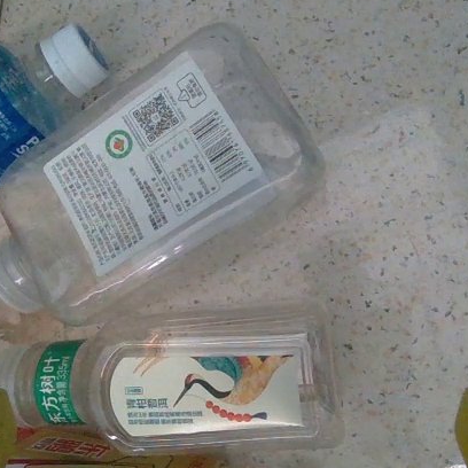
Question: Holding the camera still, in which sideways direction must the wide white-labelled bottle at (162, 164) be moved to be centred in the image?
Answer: right

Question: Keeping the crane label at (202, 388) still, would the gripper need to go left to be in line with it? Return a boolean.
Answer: true

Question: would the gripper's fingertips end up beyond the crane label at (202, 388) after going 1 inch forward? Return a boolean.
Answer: false

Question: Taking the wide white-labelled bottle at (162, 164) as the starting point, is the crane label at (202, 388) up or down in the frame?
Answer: down

